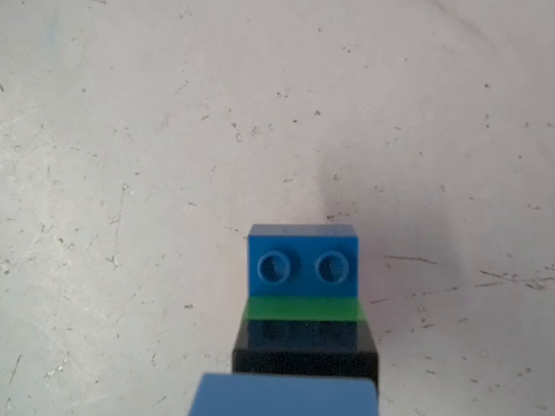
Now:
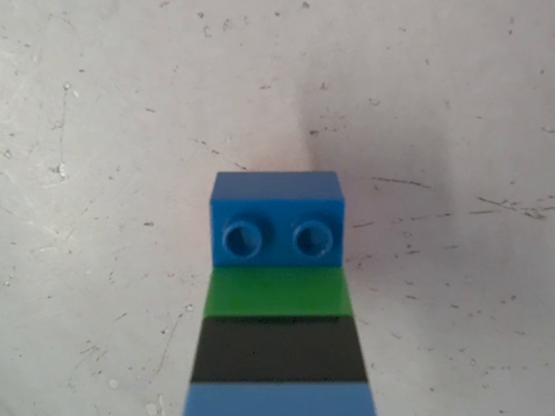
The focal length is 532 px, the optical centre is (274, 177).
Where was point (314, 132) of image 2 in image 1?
[330, 217]
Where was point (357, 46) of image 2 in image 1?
[361, 144]
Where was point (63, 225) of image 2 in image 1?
[114, 310]
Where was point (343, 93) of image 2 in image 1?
[352, 183]
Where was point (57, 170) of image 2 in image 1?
[112, 259]
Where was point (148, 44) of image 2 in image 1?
[191, 150]
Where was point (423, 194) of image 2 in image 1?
[430, 269]
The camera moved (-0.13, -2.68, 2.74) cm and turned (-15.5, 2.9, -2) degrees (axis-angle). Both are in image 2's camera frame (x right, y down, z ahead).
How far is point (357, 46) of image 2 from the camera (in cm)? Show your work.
In image 1: (361, 144)
Lens distortion: small, but non-square pixels can throw off triangulation
Depth ≈ 16.7 cm
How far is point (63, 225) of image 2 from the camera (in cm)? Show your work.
In image 1: (114, 310)
Lens distortion: small, but non-square pixels can throw off triangulation
Depth ≈ 18.7 cm
